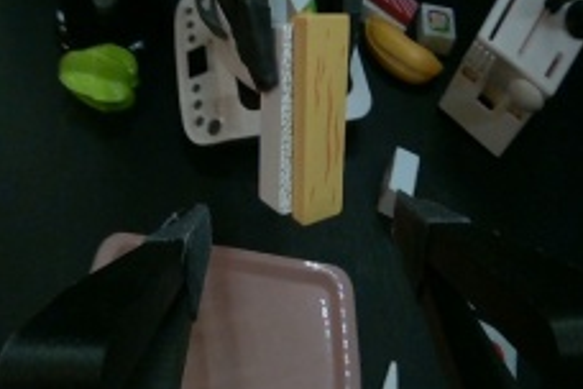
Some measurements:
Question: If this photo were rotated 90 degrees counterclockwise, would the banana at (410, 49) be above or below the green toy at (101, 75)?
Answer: above

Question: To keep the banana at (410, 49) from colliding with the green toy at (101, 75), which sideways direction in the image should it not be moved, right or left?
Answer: left

